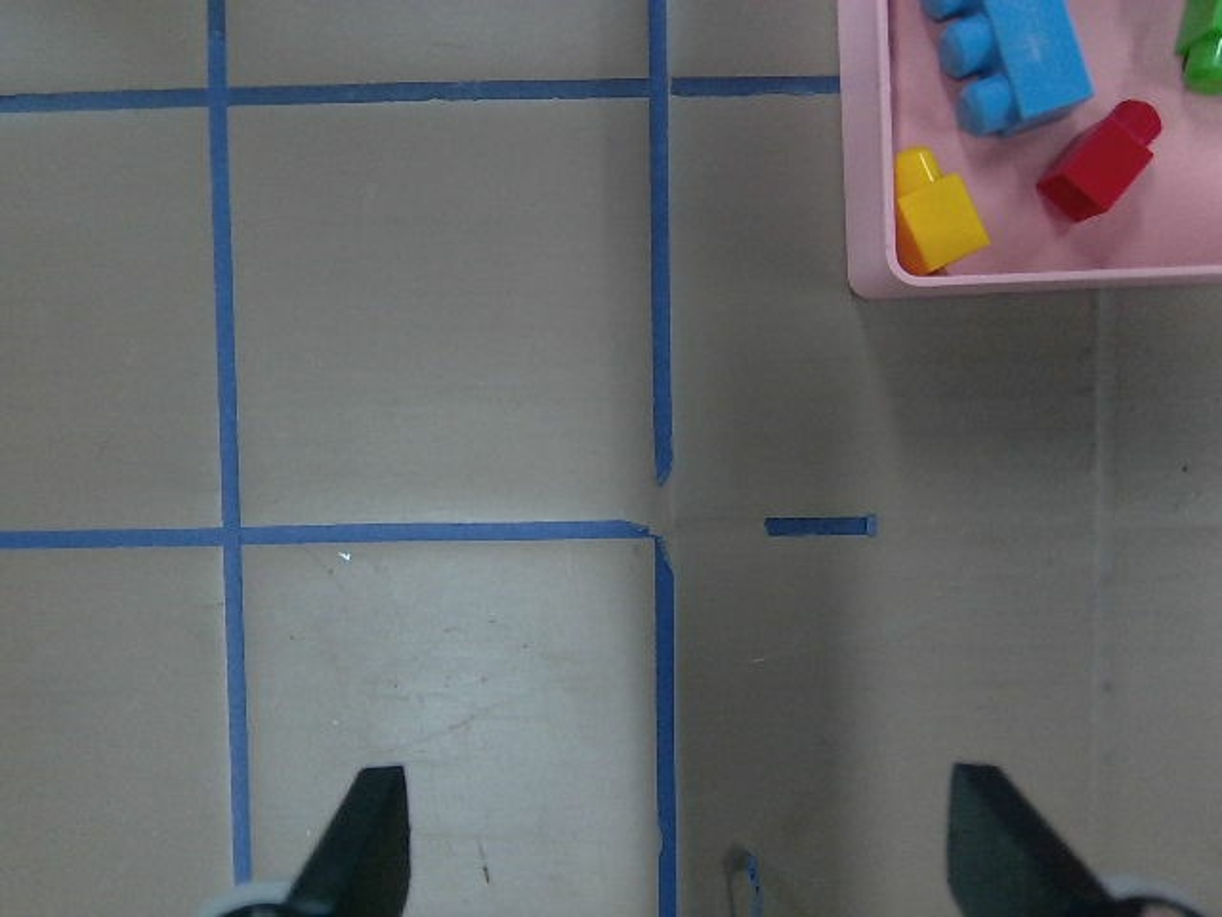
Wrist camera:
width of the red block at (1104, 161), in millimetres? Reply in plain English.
The red block at (1104, 161) measures 36 millimeters across.
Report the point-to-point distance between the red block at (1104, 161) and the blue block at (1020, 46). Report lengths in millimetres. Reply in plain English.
A string stretched from the red block at (1104, 161) to the blue block at (1020, 46) would measure 71 millimeters.
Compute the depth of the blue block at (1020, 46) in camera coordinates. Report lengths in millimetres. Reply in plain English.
The estimated depth of the blue block at (1020, 46) from the camera is 441 millimeters.
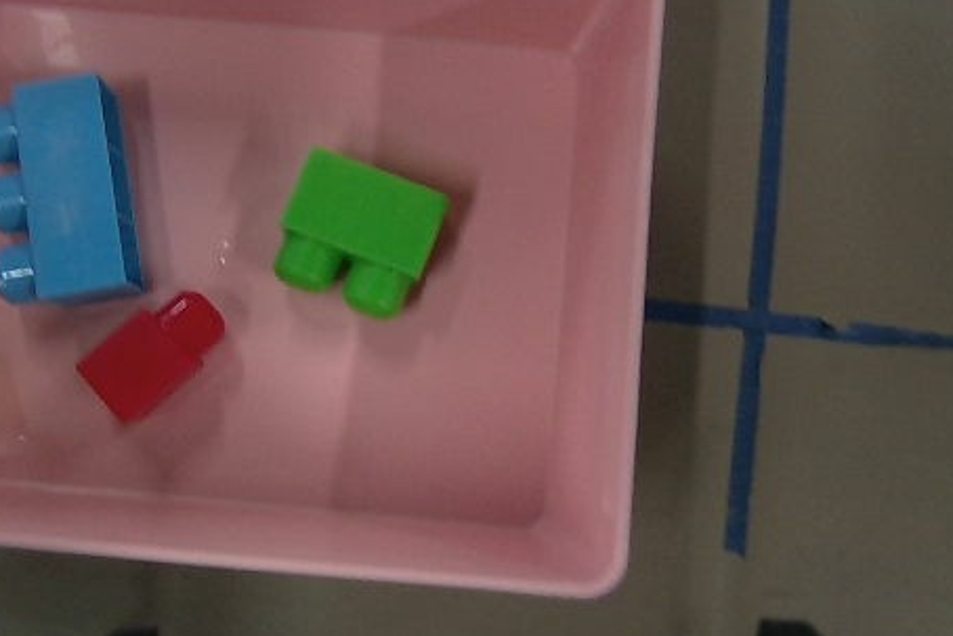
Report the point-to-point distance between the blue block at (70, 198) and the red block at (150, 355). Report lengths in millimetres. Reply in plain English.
A string stretched from the blue block at (70, 198) to the red block at (150, 355) would measure 75 millimeters.
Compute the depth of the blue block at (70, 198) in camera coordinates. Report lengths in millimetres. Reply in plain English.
The estimated depth of the blue block at (70, 198) from the camera is 410 millimeters.
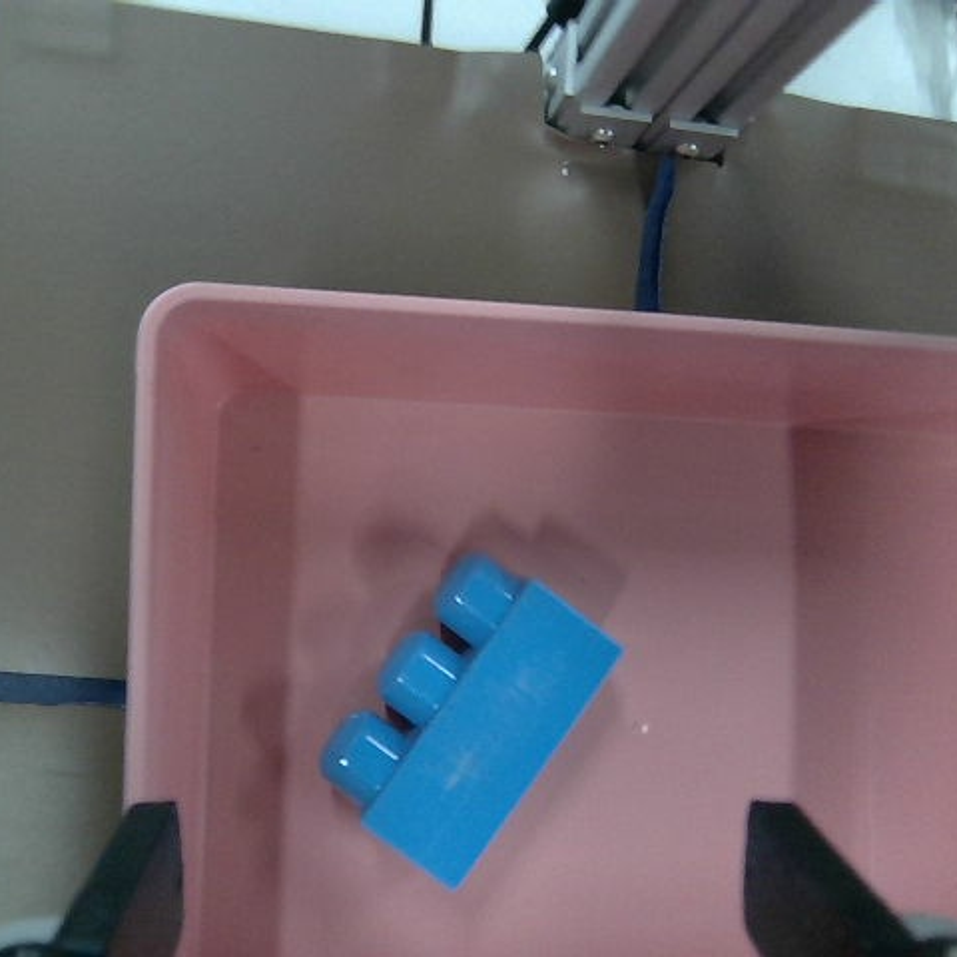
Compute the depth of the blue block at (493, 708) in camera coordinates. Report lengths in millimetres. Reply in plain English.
The estimated depth of the blue block at (493, 708) from the camera is 293 millimeters.
